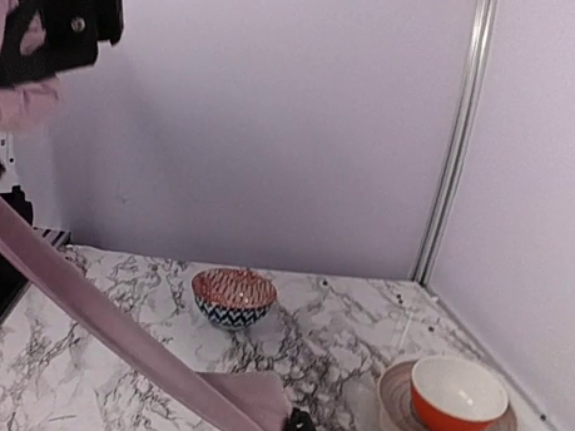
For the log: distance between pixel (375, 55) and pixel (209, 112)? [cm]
~32.2 cm
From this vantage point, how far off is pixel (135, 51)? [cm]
Roughly 68.1 cm.
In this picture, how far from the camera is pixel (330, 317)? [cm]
The camera is 66.8 cm from pixel (330, 317).
